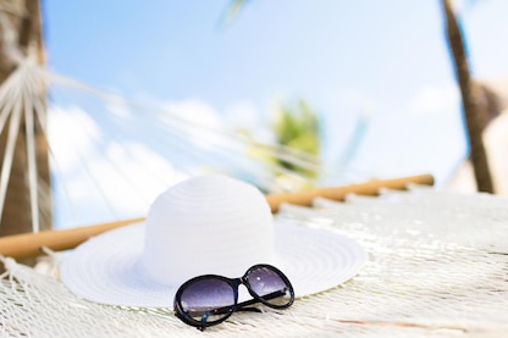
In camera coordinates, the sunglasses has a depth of 0.987 m.
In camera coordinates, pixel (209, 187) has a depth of 1.107 m.
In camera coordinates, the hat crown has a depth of 1.075 m.
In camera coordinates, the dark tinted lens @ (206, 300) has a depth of 0.979 m.
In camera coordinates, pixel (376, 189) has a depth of 1.535 m.
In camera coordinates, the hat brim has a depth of 1.099 m.
